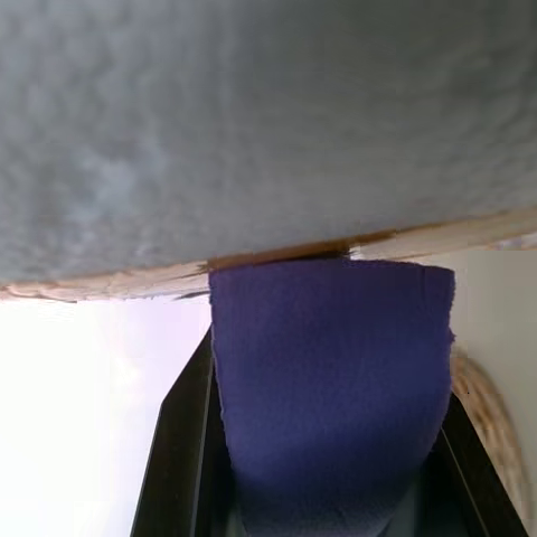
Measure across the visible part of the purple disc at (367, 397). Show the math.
Actual span ~ 3.3 cm
Edge pixels: (219, 397), (449, 397)
Span in pixels = 449 - 219 = 230 px
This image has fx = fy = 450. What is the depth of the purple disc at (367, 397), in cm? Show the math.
Depth = focal length * actual span / span in pixels = 450 * 3.3 / 230 = 6.5 cm
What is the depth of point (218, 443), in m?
0.063
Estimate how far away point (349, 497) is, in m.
0.065
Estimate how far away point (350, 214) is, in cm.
5.7
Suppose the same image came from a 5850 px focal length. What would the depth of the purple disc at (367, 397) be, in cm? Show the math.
Depth = focal length * actual span / span in pixels = 5850 * 3.3 / 230 = 83.9 cm
